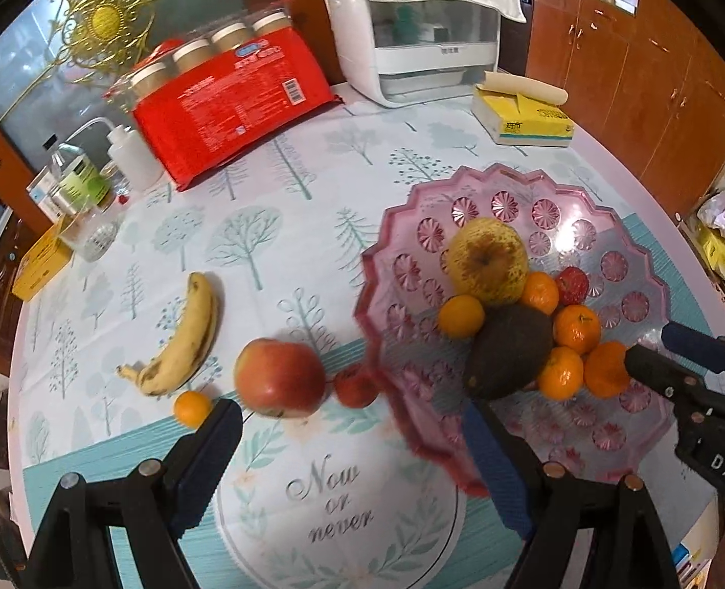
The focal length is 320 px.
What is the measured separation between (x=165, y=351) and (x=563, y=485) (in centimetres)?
29.7

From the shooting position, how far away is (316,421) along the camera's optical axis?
0.232m

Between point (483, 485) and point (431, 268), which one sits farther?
point (431, 268)

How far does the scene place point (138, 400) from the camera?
0.250 m

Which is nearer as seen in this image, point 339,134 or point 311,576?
point 311,576

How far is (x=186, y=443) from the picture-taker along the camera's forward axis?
0.250ft

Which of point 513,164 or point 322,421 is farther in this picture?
point 513,164

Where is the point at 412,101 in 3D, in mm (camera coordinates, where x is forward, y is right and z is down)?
(444, 85, -319)

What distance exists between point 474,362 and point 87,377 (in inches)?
16.79

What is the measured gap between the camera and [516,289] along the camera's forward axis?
8.50 inches

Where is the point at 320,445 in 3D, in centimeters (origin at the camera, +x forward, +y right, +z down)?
(22.2, -3.2, 11.7)

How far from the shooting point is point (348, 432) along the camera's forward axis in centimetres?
22.6

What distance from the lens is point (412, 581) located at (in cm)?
16.0

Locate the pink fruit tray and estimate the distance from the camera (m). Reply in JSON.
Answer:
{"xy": [391, 261], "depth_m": 0.230}

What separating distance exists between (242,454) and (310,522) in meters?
0.079

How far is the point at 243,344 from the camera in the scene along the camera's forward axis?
0.891 feet

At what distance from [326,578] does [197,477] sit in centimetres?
19.2

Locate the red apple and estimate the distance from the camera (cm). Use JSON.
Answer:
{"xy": [280, 378], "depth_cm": 19.4}

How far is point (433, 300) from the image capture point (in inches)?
9.78
